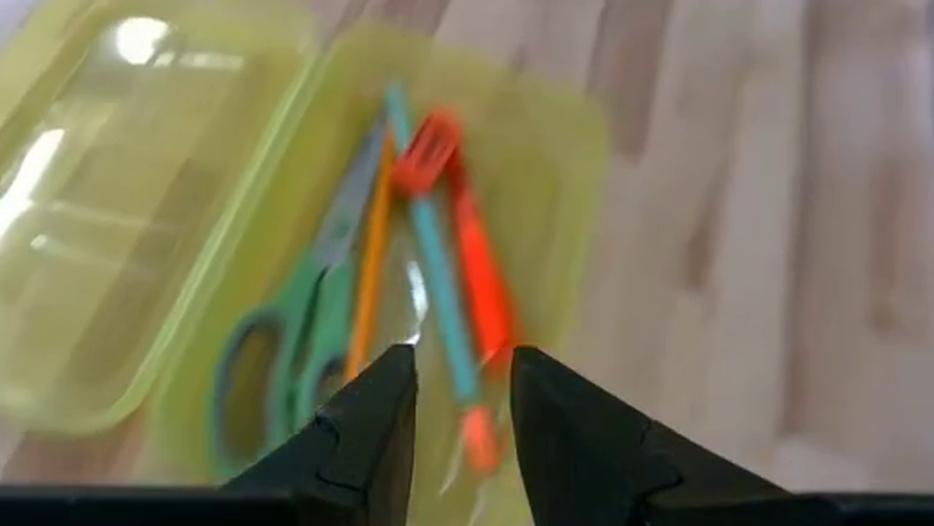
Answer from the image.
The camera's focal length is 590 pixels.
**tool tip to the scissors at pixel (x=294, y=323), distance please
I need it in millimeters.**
153 mm.

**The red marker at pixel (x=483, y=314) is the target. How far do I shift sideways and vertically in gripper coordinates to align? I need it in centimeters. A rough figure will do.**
Right by 2 cm, then down by 5 cm.

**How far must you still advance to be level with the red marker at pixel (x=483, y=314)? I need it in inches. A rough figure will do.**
6 in.

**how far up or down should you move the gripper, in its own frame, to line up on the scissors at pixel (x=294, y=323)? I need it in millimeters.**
Down by 50 mm.

